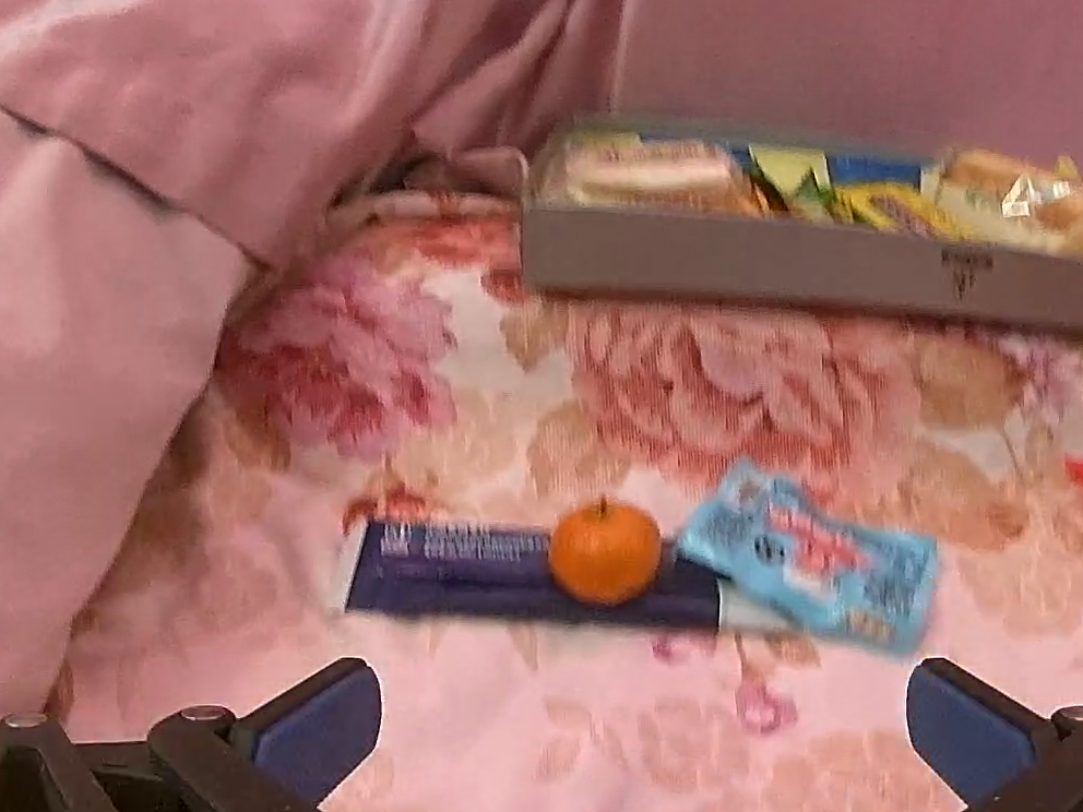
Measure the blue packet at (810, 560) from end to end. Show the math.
True span ≈ 9.0 cm
Opposite edges: (695, 511), (927, 610)
Span in pixels = √((927 - 695)² + (610 - 511)²) = 252 px
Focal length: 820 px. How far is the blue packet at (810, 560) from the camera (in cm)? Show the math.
Distance = focal length · true span / span in pixels = 820 · 9.0 / 252 = 29.3 cm
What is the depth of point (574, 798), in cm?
21.4
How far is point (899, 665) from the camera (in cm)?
26.7
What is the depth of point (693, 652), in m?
0.268
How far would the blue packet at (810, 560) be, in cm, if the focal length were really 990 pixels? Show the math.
Distance = focal length · true span / span in pixels = 990 · 9.0 / 252 = 35.4 cm
